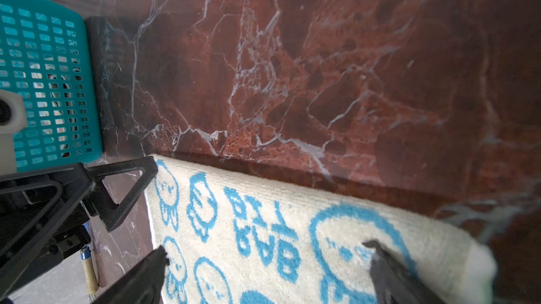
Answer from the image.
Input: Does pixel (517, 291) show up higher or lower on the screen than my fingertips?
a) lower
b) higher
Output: a) lower
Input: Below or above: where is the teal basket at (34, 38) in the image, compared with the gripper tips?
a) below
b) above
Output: b) above
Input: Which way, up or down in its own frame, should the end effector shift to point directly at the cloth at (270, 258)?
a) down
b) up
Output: a) down
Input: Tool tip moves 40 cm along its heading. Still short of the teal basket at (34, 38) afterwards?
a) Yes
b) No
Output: b) No
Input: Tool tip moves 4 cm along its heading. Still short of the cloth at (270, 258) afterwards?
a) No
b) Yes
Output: a) No
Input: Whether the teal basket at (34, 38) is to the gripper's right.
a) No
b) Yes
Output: a) No
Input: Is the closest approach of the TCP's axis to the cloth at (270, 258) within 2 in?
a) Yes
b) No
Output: a) Yes
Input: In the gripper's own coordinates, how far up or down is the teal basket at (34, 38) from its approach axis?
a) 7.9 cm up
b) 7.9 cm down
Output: a) 7.9 cm up
